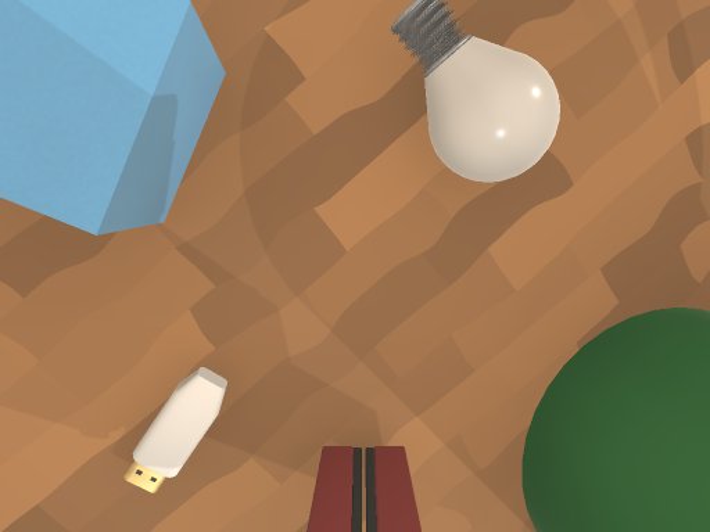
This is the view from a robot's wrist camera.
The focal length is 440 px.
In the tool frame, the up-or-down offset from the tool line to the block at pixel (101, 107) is 0.09 meters up.
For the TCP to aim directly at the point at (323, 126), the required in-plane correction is 0.01 meters to the left and 0.08 meters up.
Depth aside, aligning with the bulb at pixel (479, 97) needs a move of 0.02 meters to the right and 0.09 meters up.
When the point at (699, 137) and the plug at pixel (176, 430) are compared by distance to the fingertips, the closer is the plug at pixel (176, 430).
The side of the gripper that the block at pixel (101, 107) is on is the left.
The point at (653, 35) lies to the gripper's right.
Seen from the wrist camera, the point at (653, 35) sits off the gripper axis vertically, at 0.10 meters up.
